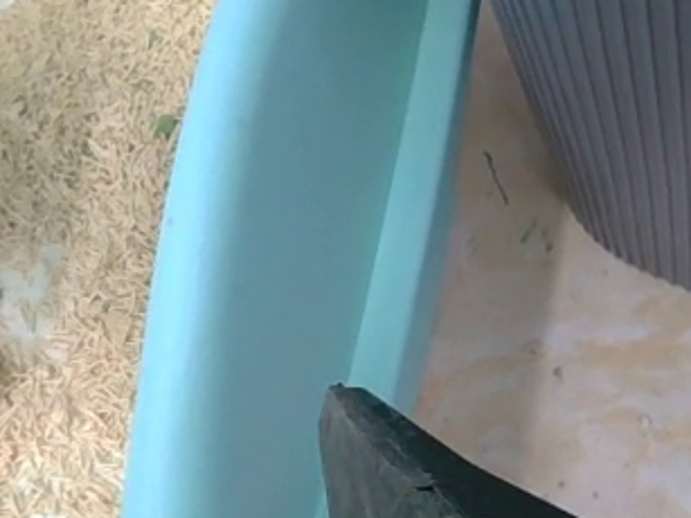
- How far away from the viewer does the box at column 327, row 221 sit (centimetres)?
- 25.5 cm
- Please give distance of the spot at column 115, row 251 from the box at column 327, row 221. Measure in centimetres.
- 17.2 cm
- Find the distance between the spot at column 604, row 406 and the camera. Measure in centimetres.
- 32.9 cm
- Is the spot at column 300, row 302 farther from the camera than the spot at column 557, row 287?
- no
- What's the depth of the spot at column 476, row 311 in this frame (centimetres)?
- 35.3 cm
